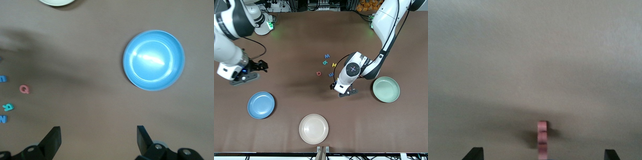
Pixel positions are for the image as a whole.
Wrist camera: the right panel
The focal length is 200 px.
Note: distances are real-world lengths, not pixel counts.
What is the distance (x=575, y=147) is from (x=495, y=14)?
14.9 centimetres

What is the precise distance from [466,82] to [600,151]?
149mm

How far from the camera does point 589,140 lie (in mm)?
202

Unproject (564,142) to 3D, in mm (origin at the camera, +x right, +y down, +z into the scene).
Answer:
(30, 63, 204)

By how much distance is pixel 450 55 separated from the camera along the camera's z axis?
190 mm

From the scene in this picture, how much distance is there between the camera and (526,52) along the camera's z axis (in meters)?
0.187

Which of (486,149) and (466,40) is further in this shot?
(486,149)

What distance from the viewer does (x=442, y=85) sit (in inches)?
7.72

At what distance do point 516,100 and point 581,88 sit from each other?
0.206 ft

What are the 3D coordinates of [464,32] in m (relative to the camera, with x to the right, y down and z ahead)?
(-0.061, -0.041, 0.186)

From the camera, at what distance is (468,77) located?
19.4cm

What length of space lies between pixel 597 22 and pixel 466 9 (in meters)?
0.115

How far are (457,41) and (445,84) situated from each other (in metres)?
0.041

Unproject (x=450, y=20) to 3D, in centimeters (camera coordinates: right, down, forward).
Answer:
(-7.2, -5.1, 18.4)

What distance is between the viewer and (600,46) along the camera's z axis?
183mm

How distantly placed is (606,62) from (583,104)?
0.151 feet

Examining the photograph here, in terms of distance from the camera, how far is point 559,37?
18.3 cm

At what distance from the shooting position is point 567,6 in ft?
0.582

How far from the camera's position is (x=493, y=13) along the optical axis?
0.181m

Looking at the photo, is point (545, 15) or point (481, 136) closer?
point (545, 15)

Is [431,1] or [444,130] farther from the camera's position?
[444,130]
